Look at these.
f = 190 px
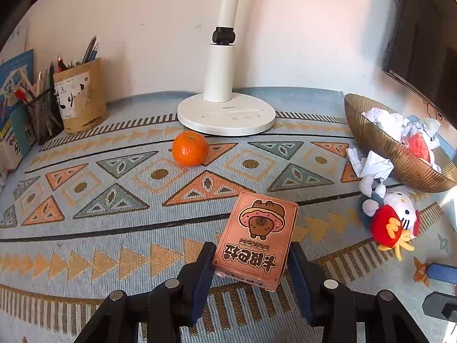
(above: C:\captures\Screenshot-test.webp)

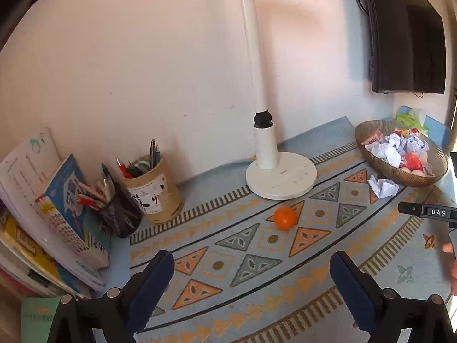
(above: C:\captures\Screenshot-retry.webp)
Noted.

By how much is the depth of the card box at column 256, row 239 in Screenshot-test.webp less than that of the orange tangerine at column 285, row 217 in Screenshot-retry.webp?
19.7 centimetres.
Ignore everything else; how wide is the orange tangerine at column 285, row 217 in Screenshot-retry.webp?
About 4.2 centimetres.
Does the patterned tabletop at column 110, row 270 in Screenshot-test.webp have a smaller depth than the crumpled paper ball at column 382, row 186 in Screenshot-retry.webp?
Yes.
